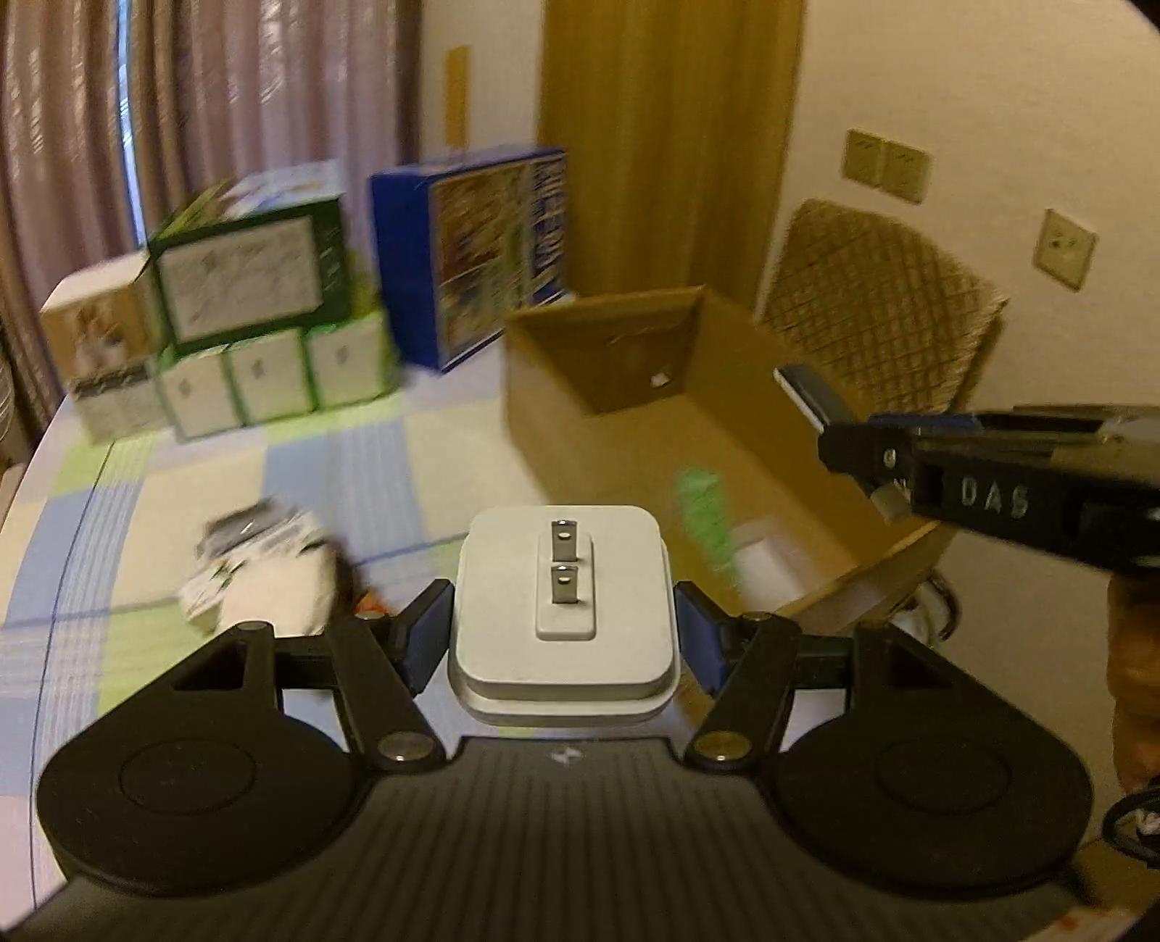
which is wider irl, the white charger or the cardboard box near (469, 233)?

the cardboard box

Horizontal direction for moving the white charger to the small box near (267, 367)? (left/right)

left

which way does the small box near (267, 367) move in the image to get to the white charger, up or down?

down

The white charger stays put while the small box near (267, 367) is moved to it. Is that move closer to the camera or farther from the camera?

closer

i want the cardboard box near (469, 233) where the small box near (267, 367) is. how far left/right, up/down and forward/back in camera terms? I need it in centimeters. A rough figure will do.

20 centimeters left, 15 centimeters down and 7 centimeters back

